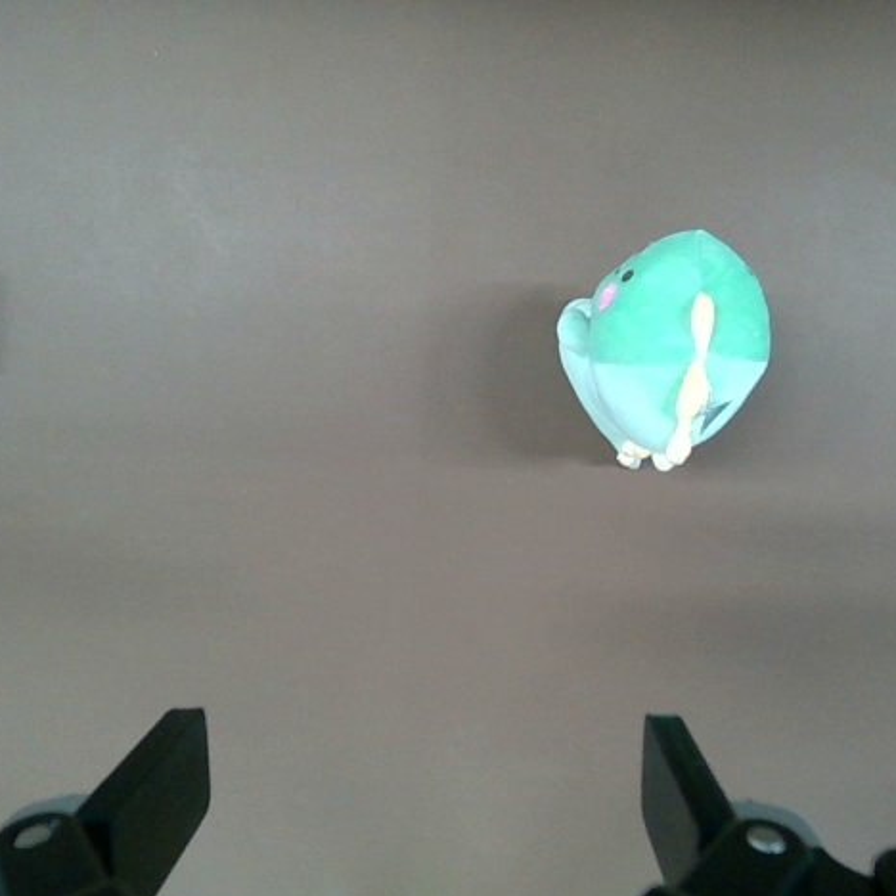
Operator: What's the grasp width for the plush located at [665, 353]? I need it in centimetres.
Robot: 10.8 cm.
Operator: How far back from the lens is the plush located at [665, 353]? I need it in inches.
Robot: 15.8 in.
